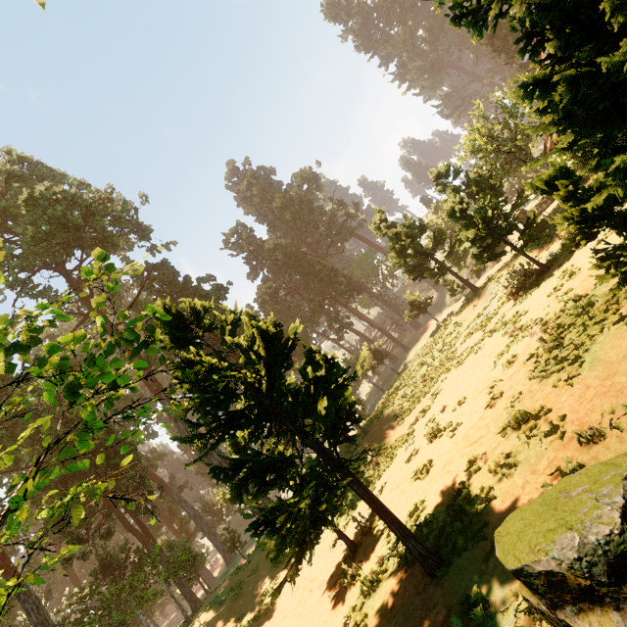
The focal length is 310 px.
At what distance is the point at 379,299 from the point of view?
169 ft

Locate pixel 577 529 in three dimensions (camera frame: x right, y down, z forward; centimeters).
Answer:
(250, 204, 297)

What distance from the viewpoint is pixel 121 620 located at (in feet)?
72.0

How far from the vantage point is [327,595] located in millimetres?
10516

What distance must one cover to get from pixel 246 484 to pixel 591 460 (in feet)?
21.2

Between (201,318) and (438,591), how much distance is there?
8159 mm

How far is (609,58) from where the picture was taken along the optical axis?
2.33 meters

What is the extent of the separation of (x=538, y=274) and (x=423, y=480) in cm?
1259

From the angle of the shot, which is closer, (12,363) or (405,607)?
(12,363)

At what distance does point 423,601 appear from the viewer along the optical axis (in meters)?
6.18

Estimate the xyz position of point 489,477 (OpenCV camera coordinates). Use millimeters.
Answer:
(4146, 3869, 7391)

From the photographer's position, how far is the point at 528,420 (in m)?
7.69

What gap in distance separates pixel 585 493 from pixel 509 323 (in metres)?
13.0

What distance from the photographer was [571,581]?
115 inches

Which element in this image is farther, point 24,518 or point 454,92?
point 454,92

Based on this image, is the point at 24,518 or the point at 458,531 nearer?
the point at 24,518

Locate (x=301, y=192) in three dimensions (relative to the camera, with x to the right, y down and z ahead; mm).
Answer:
(-2212, -21854, 56625)

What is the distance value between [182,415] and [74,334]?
303 cm

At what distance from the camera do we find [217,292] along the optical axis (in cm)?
3288

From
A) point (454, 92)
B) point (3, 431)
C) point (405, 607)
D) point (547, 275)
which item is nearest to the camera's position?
point (405, 607)

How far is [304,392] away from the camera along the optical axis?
658 centimetres

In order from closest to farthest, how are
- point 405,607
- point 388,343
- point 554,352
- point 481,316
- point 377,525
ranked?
point 405,607 → point 554,352 → point 377,525 → point 481,316 → point 388,343

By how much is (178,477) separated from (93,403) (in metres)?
74.6
